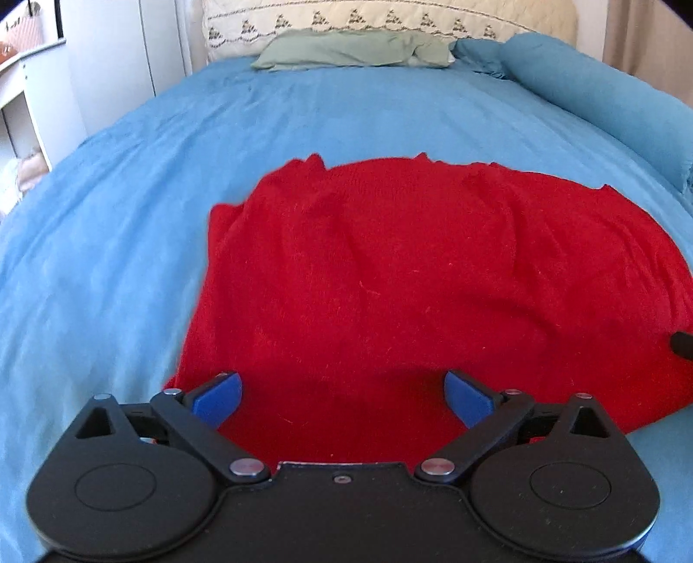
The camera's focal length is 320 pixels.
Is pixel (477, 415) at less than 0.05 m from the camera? nope
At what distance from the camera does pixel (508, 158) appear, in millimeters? Depth: 326 mm.
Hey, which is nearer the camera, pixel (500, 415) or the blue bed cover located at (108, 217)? Pixel (500, 415), it seems.
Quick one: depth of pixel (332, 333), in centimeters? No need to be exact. 15 cm, roughly.
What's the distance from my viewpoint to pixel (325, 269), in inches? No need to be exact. It's about 7 in away.
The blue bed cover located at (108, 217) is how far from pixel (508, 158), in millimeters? Around 449 mm.
